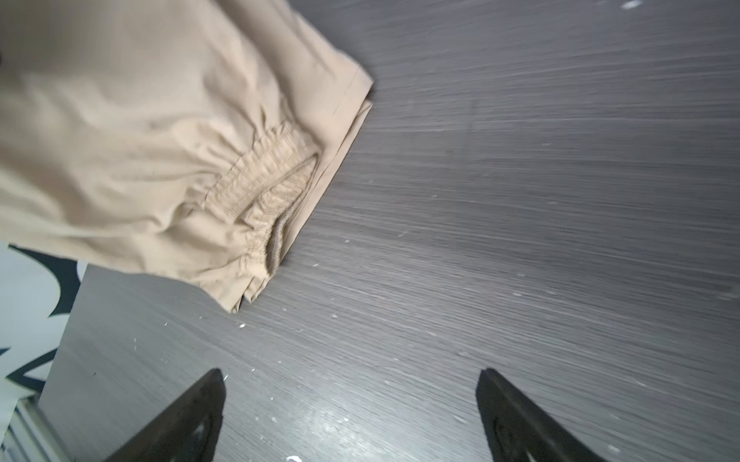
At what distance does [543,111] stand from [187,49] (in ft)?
1.04

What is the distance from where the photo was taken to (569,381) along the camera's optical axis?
17.3 cm

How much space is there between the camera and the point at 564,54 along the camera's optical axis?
0.708 feet

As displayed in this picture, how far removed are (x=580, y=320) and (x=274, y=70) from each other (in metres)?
0.34

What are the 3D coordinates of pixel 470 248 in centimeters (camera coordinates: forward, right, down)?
(21.5, 9.4, 1.3)

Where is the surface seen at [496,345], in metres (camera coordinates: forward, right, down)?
(0.193, 0.105, 0.079)

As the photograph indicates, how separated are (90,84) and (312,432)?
34.5 centimetres

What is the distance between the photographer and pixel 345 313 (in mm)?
248

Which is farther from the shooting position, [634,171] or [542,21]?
[542,21]

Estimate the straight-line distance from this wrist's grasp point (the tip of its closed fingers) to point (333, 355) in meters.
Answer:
0.16

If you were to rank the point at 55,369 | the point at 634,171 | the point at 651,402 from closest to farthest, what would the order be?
the point at 651,402, the point at 634,171, the point at 55,369

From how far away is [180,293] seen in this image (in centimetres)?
35.0

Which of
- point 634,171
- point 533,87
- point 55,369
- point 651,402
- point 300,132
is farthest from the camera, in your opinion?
point 55,369

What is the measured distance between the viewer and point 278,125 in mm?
272

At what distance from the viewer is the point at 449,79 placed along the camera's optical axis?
0.25m

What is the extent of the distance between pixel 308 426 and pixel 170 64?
13.28 inches

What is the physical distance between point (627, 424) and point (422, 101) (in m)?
0.27

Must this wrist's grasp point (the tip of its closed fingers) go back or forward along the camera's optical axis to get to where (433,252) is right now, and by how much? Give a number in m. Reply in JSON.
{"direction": "forward", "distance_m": 0.132}

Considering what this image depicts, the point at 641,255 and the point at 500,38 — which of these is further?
the point at 500,38

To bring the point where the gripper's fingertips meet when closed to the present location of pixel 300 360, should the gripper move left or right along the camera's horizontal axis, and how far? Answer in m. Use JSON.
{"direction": "left", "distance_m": 0.054}

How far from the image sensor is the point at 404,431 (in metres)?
0.21

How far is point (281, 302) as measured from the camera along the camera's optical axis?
0.919 ft

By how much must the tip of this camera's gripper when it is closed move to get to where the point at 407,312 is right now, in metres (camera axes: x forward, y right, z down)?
(0.130, 0.045, 0.015)

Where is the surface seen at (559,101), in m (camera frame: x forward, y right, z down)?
(0.210, 0.165, -0.100)

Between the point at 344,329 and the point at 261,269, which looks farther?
the point at 261,269

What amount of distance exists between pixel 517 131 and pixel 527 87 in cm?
3.9

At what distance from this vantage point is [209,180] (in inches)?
11.32
